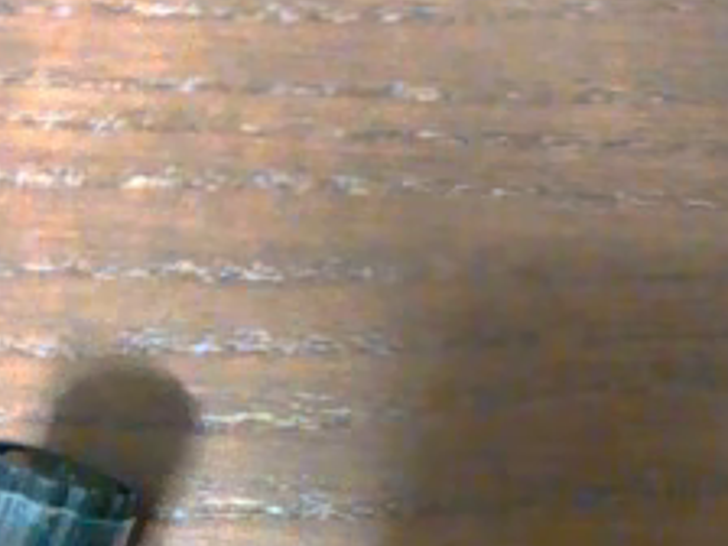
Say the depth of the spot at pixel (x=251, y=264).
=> It's roughly 0.107 m from the lens.
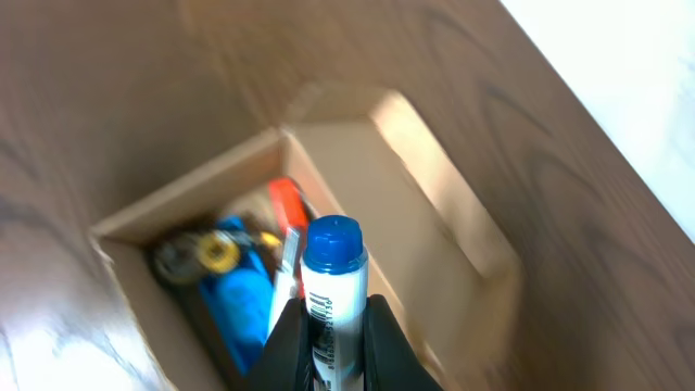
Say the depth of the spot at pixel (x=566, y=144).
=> It's roughly 0.407 m from the lens.
